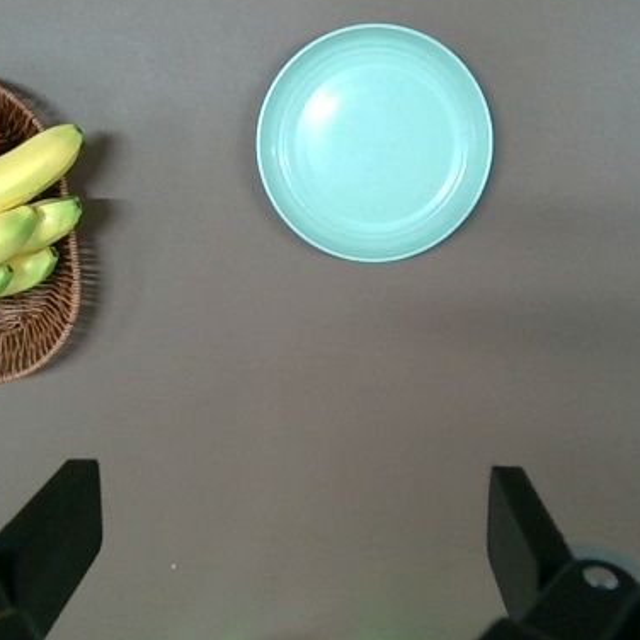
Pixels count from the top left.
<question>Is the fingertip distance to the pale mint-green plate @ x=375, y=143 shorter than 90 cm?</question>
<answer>yes</answer>
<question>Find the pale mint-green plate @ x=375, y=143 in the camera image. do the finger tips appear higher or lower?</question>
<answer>lower</answer>
